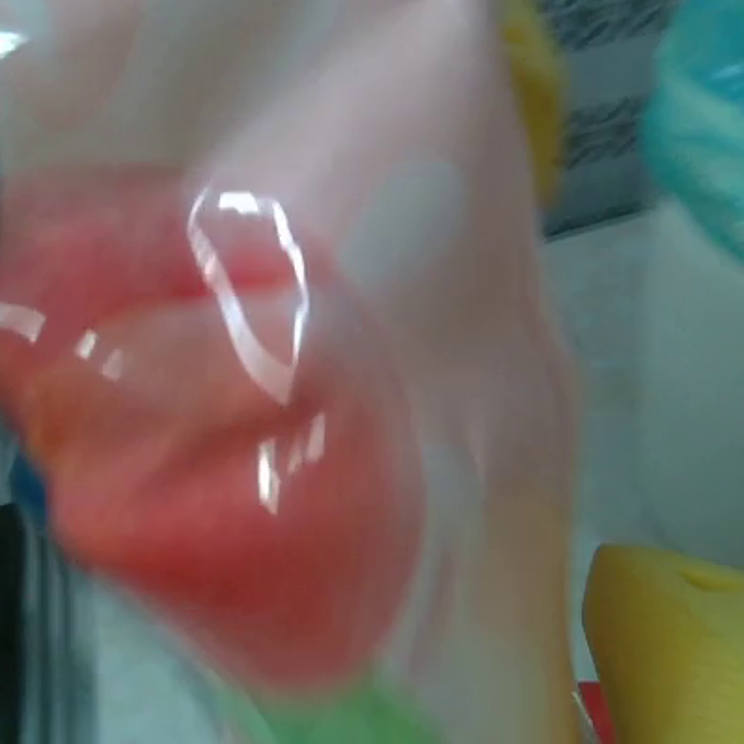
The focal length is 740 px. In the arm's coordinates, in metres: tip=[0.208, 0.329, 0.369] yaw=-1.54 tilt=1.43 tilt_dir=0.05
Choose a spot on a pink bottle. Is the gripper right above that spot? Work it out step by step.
Pink bottle: at (235, 409)
Going straight down, the gripper lands at: (277, 581)
Error right in the picture ~ 0.004 m
Error up in the picture ~ -0.017 m (as if seen from straight overhead; perspective puts the point's pixel above the landing spot)
Picture right, in the arm's axes = (cos(yaw), sin(yaw)) = (cos(-1.54), sin(-1.54)) = (0.031, -1.000)
Picture up, in the arm's axes = (-sin(yaw), cos(yaw)) = (1.000, 0.031)
Move = error right * picture right + error up * picture up = 0.004 * (0.031, -1.000) + (-0.017) * (1.000, 0.031) = (-0.017, -0.005) m
Goal = tip + move = (0.208, 0.329) + (-0.017, -0.005) = (0.191, 0.324) m
Distance to move = sqrt((-0.017)**2 + (-0.005)**2) = 0.018 m
Lined up (within 0.02 m)? 0.018 < 0.02, so yes
